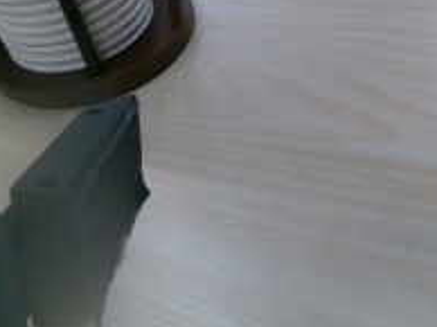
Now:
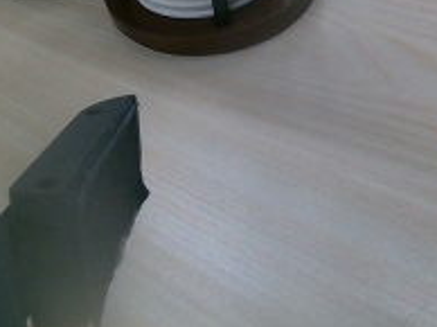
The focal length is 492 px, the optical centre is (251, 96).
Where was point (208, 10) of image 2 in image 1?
[79, 62]
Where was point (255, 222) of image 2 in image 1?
[128, 265]
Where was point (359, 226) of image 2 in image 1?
[227, 255]
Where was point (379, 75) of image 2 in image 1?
[248, 107]
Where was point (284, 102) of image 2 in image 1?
[159, 143]
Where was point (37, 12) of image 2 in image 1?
out of view
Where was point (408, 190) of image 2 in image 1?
[274, 213]
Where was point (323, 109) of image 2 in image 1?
[195, 145]
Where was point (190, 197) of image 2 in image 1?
hidden
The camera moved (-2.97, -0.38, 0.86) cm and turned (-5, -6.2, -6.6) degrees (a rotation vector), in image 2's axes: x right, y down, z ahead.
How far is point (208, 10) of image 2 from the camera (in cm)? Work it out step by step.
Same point in image 1: (79, 62)
Lens distortion: small
Corrected for the turn = (79, 62) rotated by (5, 6.2, 6.6) degrees = (142, 4)
Shift in x = 142 − 208 = -66 px
Pixels from centre = 142 − 251 = -109 px
Depth = (focal length × move right − pixels from centre × move ahead) ÷ shift = (492 × (-2.97) − (-109) × 0.86) ÷ (-66) = (-1461.24 − (-93.74)) ÷ (-66) = -1367.5 ÷ (-66) = 20.7 cm
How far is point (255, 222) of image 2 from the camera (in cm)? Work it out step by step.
Same point in image 1: (128, 265)
Lens distortion: small
Corrected for the turn = (128, 265) rotated by (5, 6.2, 6.6) degrees = (170, 204)
Shift in x = 170 − 255 = -85 px
Pixels from centre = 170 − 251 = -81 px
Depth = (focal length × move right − pixels from centre × move ahead) ÷ shift = (492 × (-2.97) − (-81) × 0.86) ÷ (-85) = (-1461.24 − (-69.66)) ÷ (-85) = -1391.58 ÷ (-85) = 16.4 cm
